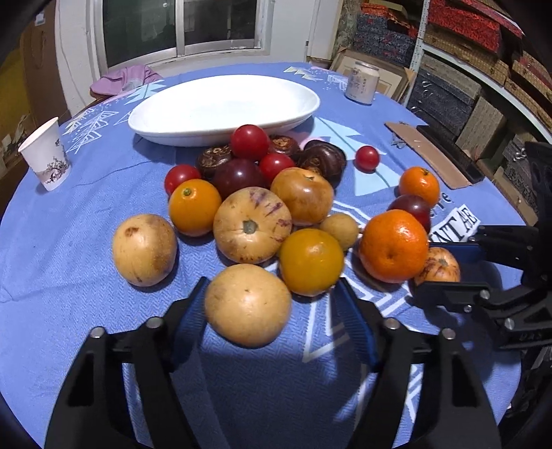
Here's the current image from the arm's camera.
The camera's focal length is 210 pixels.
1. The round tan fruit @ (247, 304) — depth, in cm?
8.6cm
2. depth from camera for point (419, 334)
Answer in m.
0.064m
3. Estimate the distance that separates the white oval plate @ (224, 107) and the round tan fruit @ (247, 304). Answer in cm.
28.3cm
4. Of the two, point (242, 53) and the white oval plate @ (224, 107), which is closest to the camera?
The white oval plate @ (224, 107)
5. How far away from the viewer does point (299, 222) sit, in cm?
13.5cm
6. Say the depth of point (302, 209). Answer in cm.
13.0cm
